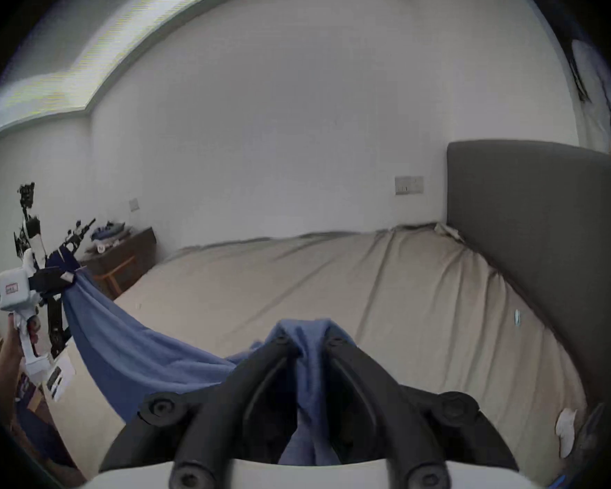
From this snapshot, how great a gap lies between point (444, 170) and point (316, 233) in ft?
2.88

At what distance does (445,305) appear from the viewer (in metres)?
0.48

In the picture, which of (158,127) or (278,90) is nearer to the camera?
(278,90)

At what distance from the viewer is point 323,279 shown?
0.74 meters

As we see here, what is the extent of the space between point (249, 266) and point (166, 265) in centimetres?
71.5

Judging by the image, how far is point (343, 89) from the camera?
836mm

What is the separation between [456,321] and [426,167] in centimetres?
87.8

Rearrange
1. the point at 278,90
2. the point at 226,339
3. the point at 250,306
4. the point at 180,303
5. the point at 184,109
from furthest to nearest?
the point at 184,109
the point at 278,90
the point at 180,303
the point at 250,306
the point at 226,339

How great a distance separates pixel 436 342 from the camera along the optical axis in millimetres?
379

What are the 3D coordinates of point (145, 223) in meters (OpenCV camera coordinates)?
(-1.463, -0.201, 1.411)

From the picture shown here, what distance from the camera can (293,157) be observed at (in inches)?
41.10

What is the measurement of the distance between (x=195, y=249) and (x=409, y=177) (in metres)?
1.51

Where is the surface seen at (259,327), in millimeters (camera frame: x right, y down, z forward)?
(-139, 250, 556)

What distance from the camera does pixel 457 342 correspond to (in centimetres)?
35.4

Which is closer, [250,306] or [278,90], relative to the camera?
[250,306]

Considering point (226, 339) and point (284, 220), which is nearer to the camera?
point (226, 339)

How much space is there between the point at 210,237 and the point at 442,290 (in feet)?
4.67

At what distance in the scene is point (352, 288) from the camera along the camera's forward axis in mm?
661

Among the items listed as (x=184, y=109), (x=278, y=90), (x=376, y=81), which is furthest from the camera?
(x=184, y=109)

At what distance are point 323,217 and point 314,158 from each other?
13.89 inches

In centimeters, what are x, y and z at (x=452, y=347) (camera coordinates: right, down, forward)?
(35.7, 25.0, 34.8)

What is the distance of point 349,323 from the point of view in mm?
519

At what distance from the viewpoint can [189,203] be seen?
1262mm
